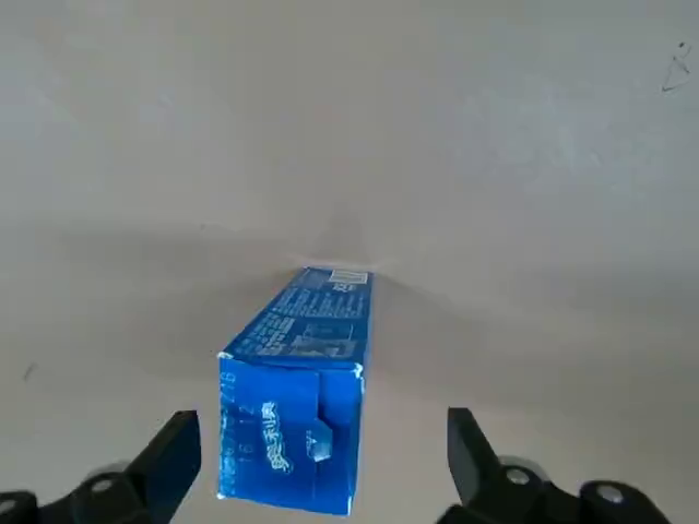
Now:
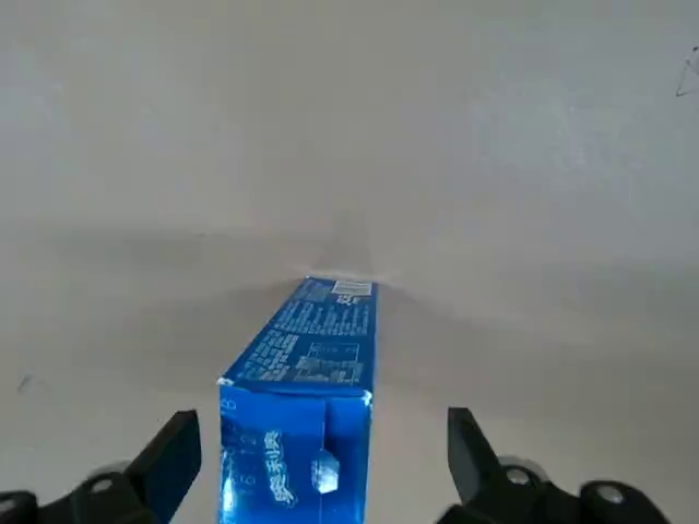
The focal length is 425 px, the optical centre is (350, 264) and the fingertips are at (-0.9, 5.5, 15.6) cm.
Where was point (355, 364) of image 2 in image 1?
[348, 342]
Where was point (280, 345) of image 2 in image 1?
[277, 326]
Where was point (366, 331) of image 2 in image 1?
[360, 314]
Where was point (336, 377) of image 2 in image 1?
[329, 353]
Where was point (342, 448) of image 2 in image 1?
[335, 417]
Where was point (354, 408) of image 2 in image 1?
[346, 380]
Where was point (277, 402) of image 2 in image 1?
[274, 374]
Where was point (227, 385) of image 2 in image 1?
[227, 359]
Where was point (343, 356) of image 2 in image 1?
[337, 335]
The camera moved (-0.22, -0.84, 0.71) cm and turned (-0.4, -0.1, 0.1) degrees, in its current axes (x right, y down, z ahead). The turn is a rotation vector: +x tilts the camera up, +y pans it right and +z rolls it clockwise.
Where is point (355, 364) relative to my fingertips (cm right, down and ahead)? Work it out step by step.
Same point in image 1: (348, 342)
Lens distortion: small
Corrected for the turn = (348, 342) rotated by (0.4, 0.1, -0.1) degrees = (349, 339)
Disparity in y = 339 - 364 = -25 px
Pixels from centre = 339 - 264 = 75 px
Depth = (focal length × move down - pixels from centre × move ahead) / disparity = (425 × (-0.84) - 75 × 0.71) / (-25) = (-357 - 53.25) / (-25) = -410.25 / (-25) = 16.4 cm
Right of the camera = (x - centre x) × depth / focal length = (355 - 350) × 16.4 / 425 = 0.2 cm
Down from the camera = (y - centre y) × depth / focal length = (364 - 264) × 16.4 / 425 = 3.9 cm
From the fingertips = (right, down, depth) - fingertips = (0.2, 3.9, 16.4) - (-0.9, 5.5, 15.6) = (1.1, -1.6, 0.8) cm
If I closed now, would that point be between the fingertips? maybe
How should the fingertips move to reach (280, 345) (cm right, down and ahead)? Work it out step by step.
Same point in image 1: (277, 326)
Lens distortion: small
Corrected for the turn = (277, 326) rotated by (0.4, 0.1, -0.1) degrees = (278, 323)
Disparity in y = 323 - 345 = -22 px
Pixels from centre = 323 - 264 = 59 px
Depth = (focal length × move down - pixels from centre × move ahead) / disparity = (425 × (-0.84) - 59 × 0.71) / (-22) = (-357 - 41.89) / (-22) = -398.89 / (-22) = 18.1 cm
Right of the camera = (x - centre x) × depth / focal length = (280 - 350) × 18.1 / 425 = -3.0 cm
Down from the camera = (y - centre y) × depth / focal length = (345 - 264) × 18.1 / 425 = 3.4 cm
From the fingertips = (right, down, depth) - fingertips = (-3.0, 3.4, 18.1) - (-0.9, 5.5, 15.6) = (-2.1, -2.1, 2.5) cm
If I closed now, would that point be between the fingertips? no
